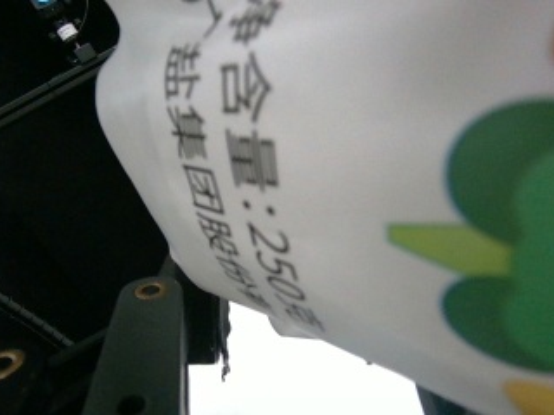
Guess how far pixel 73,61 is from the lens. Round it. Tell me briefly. Roughly 82 centimetres.
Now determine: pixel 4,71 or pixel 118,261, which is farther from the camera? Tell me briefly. Pixel 118,261 is farther.
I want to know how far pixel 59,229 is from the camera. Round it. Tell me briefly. 94 centimetres, roughly.
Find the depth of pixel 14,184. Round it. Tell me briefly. That's 89 centimetres.
